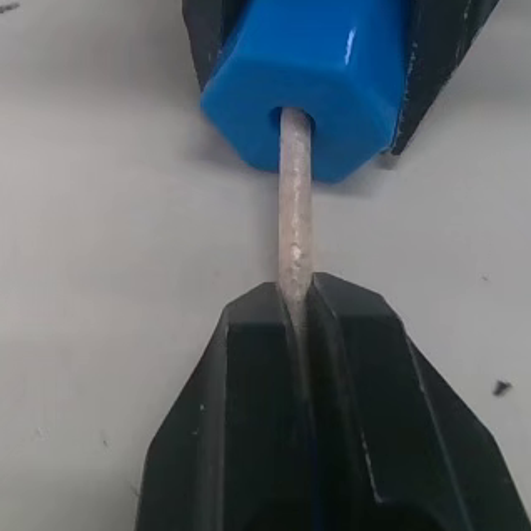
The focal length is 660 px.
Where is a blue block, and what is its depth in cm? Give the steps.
Pixel: (316, 44)
Edge pixels: (231, 36), (404, 70)
Size in pixels = √((404 − 231)² + (70 − 36)²) = 176 px
True size ≈ 2.8 cm
Distance from the camera = focal length × true size ÷ size in pixels = 660 × 2.8 ÷ 176 = 10.5 cm
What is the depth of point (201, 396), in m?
0.071
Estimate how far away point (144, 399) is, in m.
0.095
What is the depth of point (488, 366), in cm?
9.5
